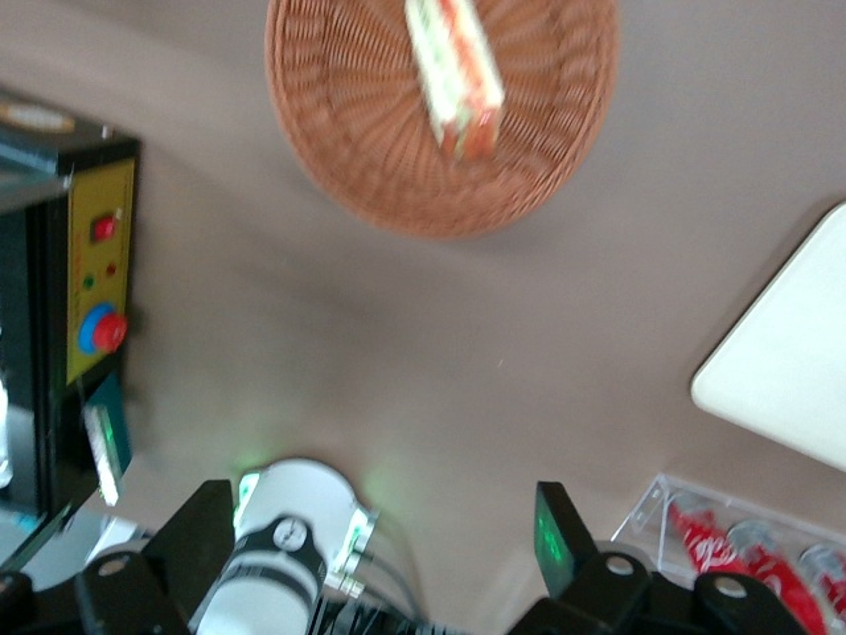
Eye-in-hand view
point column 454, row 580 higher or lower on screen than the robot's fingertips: lower
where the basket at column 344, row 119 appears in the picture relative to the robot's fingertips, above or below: above
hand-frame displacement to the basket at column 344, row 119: left by 2.5 inches, up by 7.5 inches and forward by 14.3 inches
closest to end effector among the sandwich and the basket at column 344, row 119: sandwich
